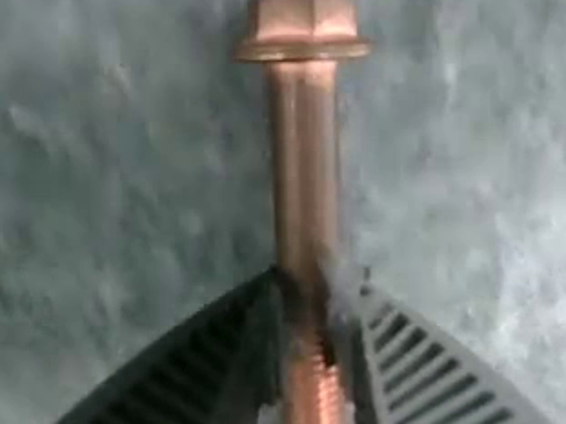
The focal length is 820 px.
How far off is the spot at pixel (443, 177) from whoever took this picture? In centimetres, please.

13.3 centimeters

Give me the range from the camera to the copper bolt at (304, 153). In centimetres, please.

12.0 centimeters

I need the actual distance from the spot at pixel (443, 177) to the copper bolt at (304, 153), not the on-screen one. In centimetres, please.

2.6 centimeters

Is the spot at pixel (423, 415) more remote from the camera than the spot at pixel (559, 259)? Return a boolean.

false

